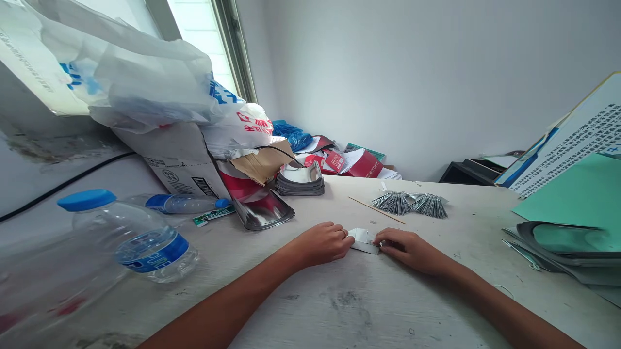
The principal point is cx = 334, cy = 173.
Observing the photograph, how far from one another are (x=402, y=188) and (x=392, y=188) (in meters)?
0.036

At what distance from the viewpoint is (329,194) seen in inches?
20.12

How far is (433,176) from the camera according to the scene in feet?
4.146

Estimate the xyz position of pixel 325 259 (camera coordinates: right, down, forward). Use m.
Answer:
(-0.015, 0.198, 0.265)

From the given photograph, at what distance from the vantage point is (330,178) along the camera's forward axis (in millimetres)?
629

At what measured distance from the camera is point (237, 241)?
12.84 inches

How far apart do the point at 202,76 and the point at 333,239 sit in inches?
20.17

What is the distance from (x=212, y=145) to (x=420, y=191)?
2.140 feet

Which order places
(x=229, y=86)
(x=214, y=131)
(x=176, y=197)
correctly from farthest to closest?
(x=229, y=86), (x=176, y=197), (x=214, y=131)

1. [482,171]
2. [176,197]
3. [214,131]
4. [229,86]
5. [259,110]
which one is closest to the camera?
[214,131]

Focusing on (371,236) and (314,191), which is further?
(314,191)

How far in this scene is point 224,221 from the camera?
1.248 feet

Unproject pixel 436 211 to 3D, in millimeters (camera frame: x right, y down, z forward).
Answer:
(292, 145, 440)

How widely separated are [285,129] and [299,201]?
2.445 ft

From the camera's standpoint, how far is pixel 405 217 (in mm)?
429

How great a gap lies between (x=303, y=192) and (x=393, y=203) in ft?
0.907

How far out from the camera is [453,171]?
1181 millimetres

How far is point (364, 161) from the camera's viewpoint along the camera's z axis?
3.374 ft

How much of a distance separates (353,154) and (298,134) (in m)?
0.437

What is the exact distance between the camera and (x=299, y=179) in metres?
0.443

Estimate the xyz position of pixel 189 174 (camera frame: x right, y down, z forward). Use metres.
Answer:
(-0.353, 0.005, 0.372)

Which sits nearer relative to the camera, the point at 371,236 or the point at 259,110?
the point at 371,236

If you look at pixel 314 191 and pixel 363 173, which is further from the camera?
pixel 363 173
